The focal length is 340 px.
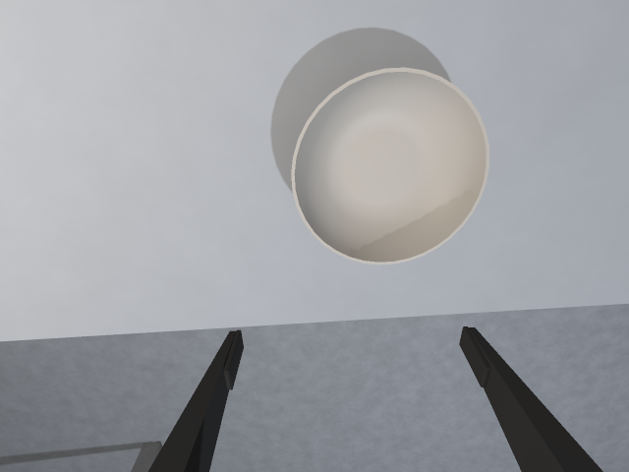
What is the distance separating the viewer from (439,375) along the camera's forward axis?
1481 mm

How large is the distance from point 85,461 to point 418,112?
2.183 metres

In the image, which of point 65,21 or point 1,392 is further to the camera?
point 1,392

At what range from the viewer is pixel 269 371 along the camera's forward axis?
4.745ft

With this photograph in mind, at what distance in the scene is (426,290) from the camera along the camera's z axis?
1.318 ft

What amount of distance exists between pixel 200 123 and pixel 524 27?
302 mm

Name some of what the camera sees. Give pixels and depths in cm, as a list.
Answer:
- bowl [390,165]: 33.6 cm

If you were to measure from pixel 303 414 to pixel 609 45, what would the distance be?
1634mm

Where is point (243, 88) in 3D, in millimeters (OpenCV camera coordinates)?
(-65, -135, 308)

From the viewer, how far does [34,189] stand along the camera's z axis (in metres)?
0.340

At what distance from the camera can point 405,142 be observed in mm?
327

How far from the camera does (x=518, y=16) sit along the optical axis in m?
0.291

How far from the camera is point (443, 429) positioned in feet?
5.327

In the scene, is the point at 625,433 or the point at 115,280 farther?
the point at 625,433

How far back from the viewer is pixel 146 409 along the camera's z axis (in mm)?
1519

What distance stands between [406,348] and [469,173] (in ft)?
4.081

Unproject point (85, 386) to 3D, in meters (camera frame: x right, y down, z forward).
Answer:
(-0.988, 0.652, 1.455)

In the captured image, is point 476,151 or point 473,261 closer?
point 476,151
